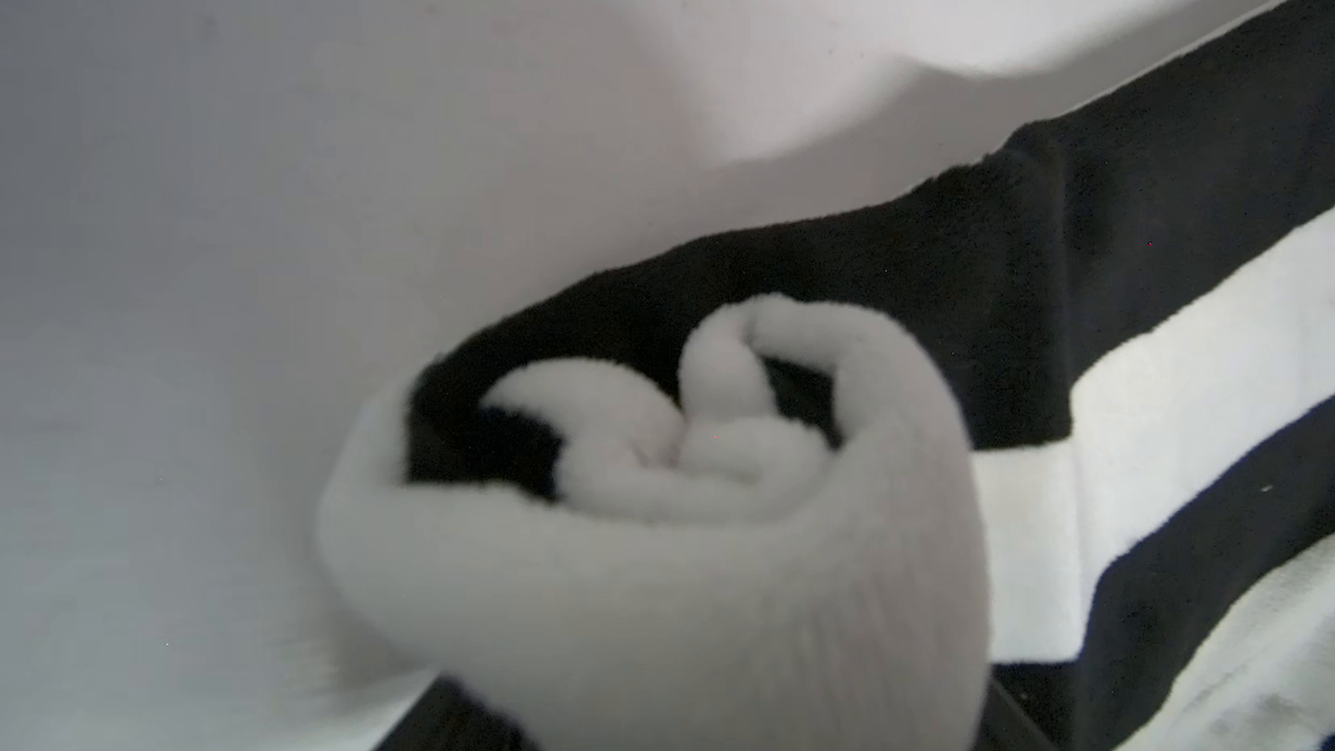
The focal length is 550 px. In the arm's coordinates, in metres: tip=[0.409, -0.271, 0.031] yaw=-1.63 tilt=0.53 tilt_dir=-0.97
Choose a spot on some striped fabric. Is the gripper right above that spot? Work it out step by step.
Striped fabric: at (1196, 294)
Going straight down, the gripper lands at: (682, 562)
Offset right in the picture ≈ 0.133 m
Offset up in the picture ≈ 0.046 m
Picture right, in the arm's axes = (cos(yaw), sin(yaw)) = (cos(-1.63), sin(-1.63)) = (-0.059, -0.998)
Picture up, in the arm's axes = (-sin(yaw), cos(yaw)) = (0.998, -0.059)
Move = offset right × picture right + offset up × picture up = 0.133 × (-0.059, -0.998) + 0.046 × (0.998, -0.059) = (0.038, -0.135) m
Goal = tip + move = (0.409, -0.271) + (0.038, -0.135) = (0.447, -0.406) m
Distance to move = √(0.038² + (-0.135)²) = 0.140 m
Lined up (within 0.02 m)? 0.140 ≥ 0.02, so no
